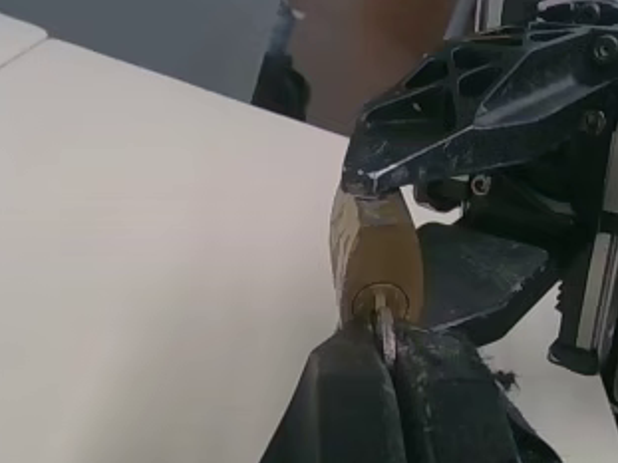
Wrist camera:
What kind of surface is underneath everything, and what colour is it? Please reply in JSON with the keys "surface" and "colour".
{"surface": "flat, smooth tabletop", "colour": "white"}

How far apart are point 529,104 and point 72,326 in real space, point to point, in cm? A rough figure will do. Answer in JSON.
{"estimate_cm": 21}

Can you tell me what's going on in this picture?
Black robotic gripper parts come in from the right and from the bottom. Between them is a brass-coloured block with a round, lock-like face, and a thin metal piece that looks like a key is held up against it. A plain pale surface fills most of the rest of the view.

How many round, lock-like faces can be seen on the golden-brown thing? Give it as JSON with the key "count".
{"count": 1}

What's the z-distance of the key at 386,338 from the camera, in cm? A rough figure will do. Answer in JSON.
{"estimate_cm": 9}

